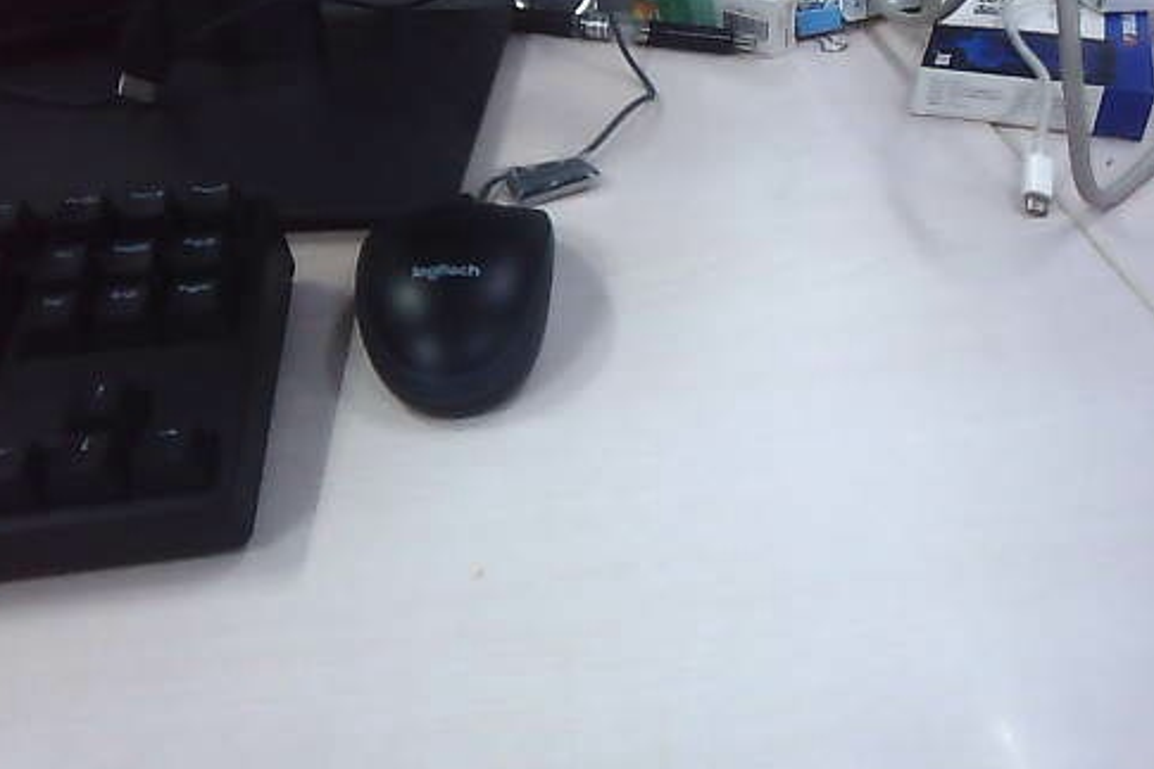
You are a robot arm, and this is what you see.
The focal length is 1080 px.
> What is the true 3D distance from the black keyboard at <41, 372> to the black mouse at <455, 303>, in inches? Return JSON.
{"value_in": 4.5}
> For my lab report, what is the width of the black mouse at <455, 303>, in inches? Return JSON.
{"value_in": 2.3}
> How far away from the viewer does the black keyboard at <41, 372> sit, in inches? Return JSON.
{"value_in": 11.7}
